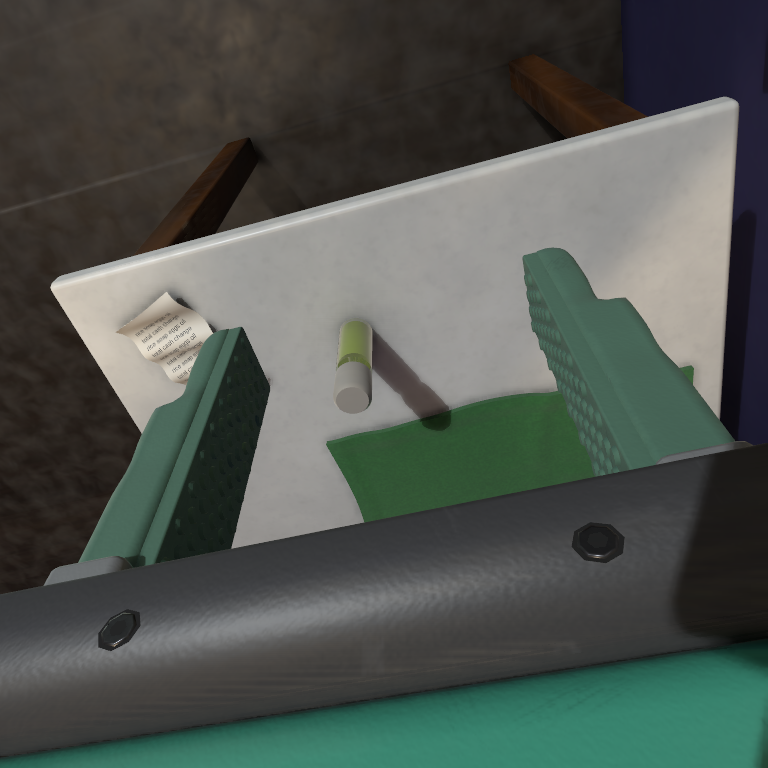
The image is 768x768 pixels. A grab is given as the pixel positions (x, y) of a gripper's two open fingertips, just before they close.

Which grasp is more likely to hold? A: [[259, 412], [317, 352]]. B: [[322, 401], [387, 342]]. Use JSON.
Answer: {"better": "B", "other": "slips"}

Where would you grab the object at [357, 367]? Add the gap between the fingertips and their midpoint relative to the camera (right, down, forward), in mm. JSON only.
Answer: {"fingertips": [[319, 370], [388, 374]], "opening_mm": 46, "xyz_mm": [-20, -8, 412]}

